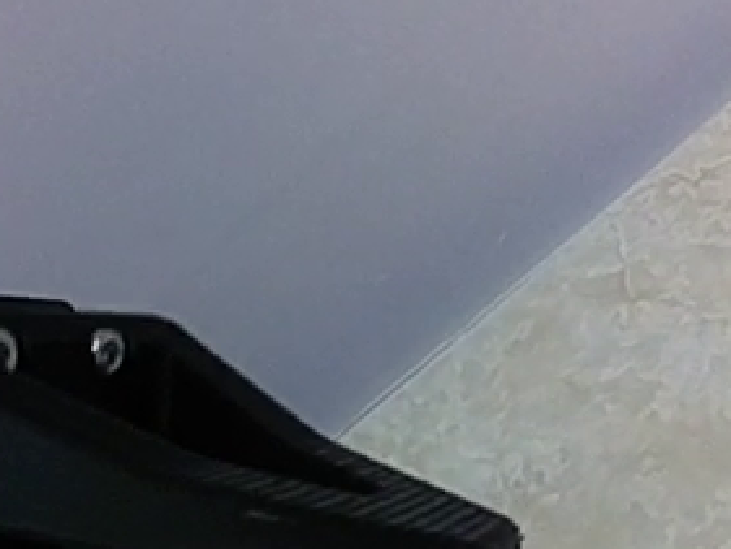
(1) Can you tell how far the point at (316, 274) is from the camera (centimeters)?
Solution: 58.8 cm
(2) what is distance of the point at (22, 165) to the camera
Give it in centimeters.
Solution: 49.5 cm
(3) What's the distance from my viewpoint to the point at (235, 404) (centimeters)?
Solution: 12.0 cm
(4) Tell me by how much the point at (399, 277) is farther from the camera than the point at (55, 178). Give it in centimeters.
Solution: 10.4 cm
